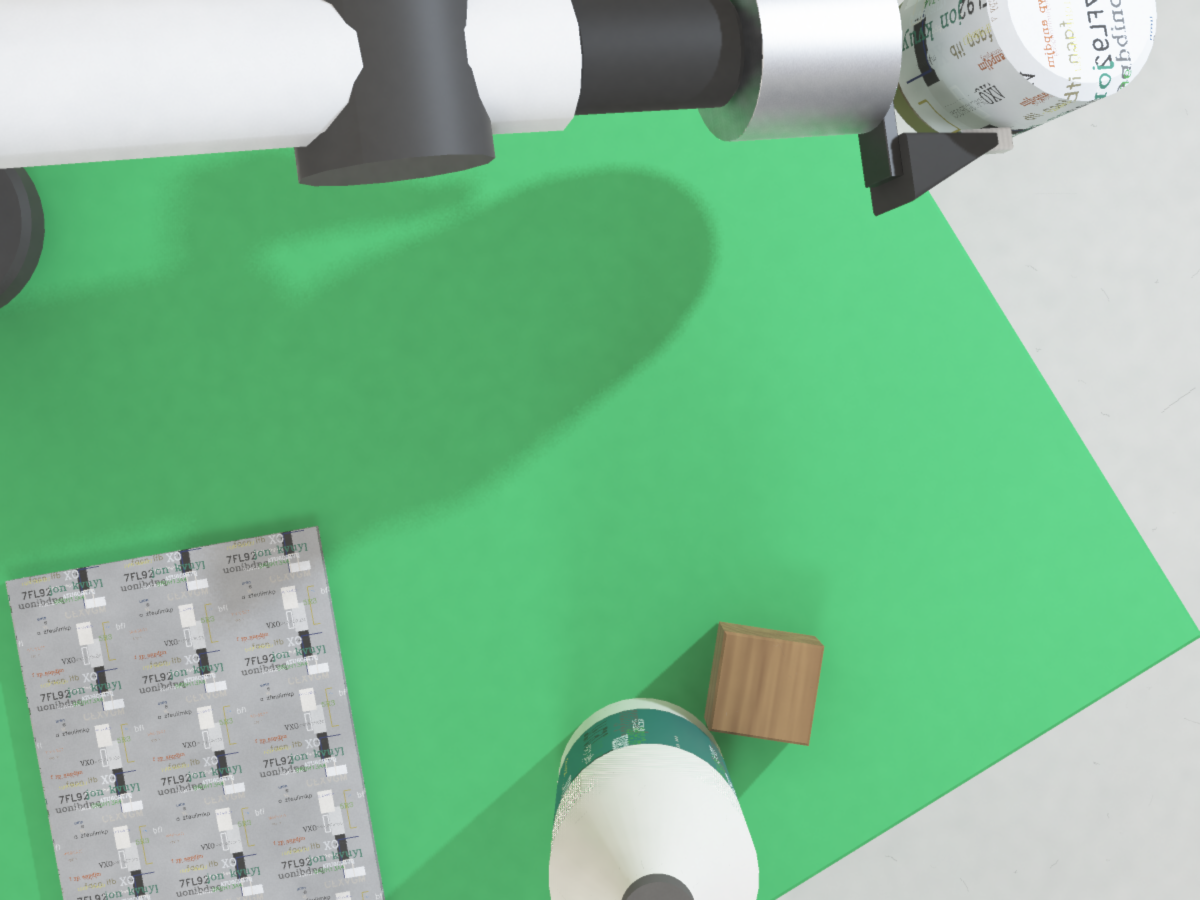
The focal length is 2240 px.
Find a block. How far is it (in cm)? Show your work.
Location: (763, 683)
Opposite edges: (755, 737), (772, 630)
Size in the image = sqrt((772 - 755)**2 + (737 - 630)**2) = 108 px
Actual size ~ 5.4 cm
Distance from the camera = focal length * actual size / size in the image = 2240 * 5.4 / 108 = 112.0 cm
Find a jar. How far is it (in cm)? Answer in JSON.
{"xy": [1015, 59], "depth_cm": 89.3}
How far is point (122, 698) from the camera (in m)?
1.157
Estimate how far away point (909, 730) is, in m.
1.168
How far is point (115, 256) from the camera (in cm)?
116.1
